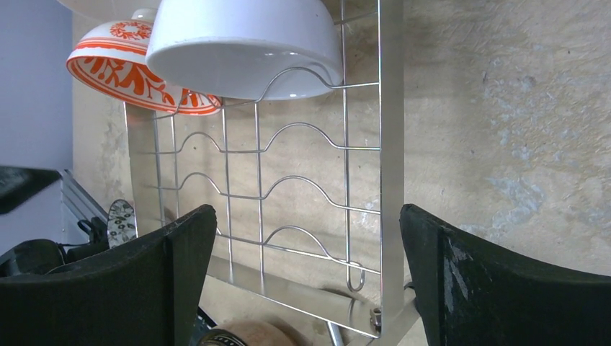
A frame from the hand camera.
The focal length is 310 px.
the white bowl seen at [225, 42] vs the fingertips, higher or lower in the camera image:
higher
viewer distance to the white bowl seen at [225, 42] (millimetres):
151
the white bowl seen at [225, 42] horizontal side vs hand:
left
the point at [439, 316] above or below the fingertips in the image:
below
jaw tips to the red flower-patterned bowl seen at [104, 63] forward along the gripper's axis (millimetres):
161
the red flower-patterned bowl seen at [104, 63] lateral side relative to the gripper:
left
